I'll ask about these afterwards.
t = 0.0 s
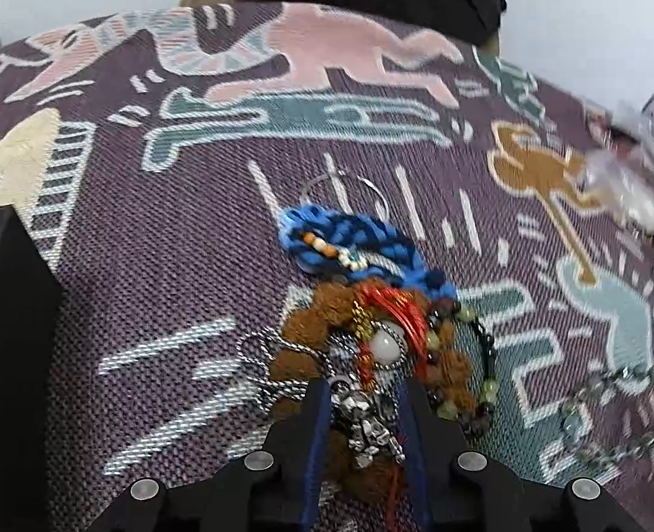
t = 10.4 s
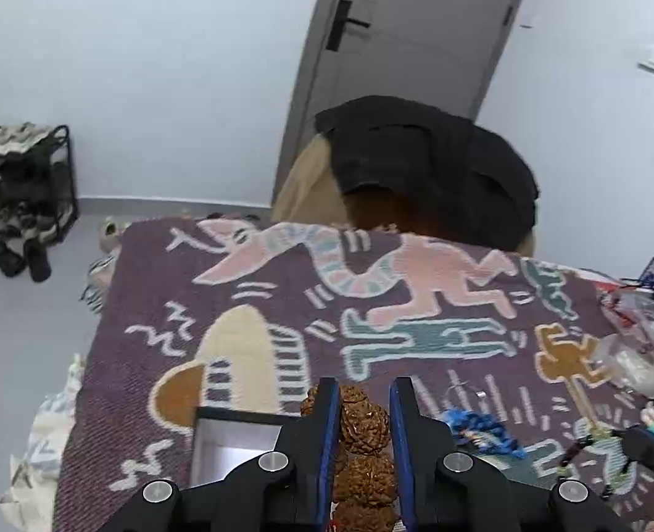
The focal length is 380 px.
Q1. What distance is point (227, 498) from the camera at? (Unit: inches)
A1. I'd say 2.4 inches.

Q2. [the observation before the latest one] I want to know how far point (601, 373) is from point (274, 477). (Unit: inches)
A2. That's roughly 8.6 inches.

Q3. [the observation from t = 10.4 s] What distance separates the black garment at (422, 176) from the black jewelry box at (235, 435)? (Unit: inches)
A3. Roughly 22.5 inches in a straight line.

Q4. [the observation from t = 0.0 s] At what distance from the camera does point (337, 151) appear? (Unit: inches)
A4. Around 9.6 inches.

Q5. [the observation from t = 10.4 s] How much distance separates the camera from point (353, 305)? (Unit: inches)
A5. Close to 17.2 inches.

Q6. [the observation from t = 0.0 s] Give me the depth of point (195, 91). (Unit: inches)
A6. Approximately 10.1 inches.

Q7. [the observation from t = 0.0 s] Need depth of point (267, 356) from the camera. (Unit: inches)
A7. That's 6.2 inches.

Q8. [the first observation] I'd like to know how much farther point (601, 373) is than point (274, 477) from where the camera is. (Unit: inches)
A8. Depth difference is 4.5 inches.

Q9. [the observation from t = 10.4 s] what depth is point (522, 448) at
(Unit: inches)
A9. Estimated at 12.2 inches.

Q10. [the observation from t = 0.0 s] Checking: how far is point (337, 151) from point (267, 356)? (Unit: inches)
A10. About 5.8 inches.

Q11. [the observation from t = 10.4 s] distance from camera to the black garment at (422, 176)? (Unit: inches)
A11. Somewhere near 26.8 inches.

